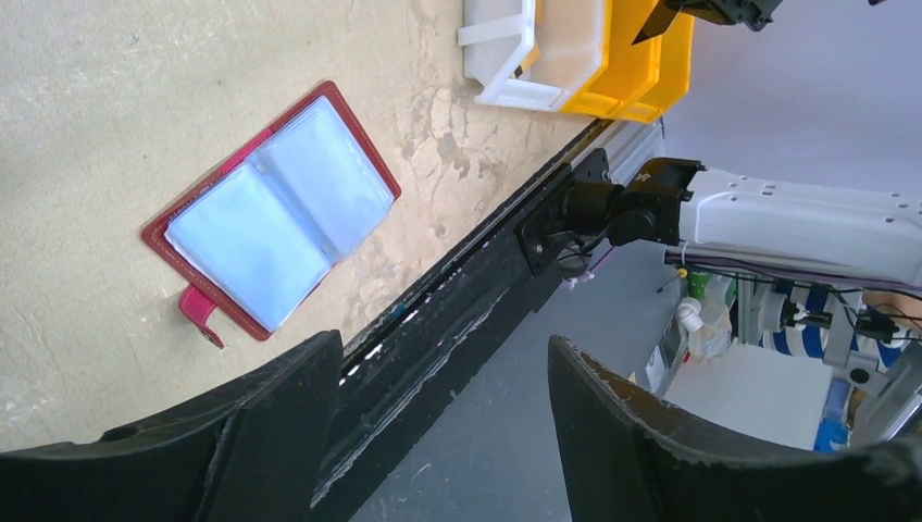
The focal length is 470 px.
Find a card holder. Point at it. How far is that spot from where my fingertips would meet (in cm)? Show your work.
Where the fingertips would meet: pixel (443, 342), depth ≈ 14.8 cm
Card holder: pixel (289, 203), depth ≈ 31.0 cm
Ahead = object depth − fingertip depth = 31.0 − 14.8 = 16.2 cm
Right of the fingertips ≈ -11.1 cm
Down from the fingertips ≈ -6.5 cm
Straight-line distance = √(ahead² + right² + down²) = √(16.2² + (-11.1)² + (-6.5)²) = 20.7 cm
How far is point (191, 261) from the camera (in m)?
0.27
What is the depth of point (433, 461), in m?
0.46
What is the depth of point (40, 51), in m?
0.22
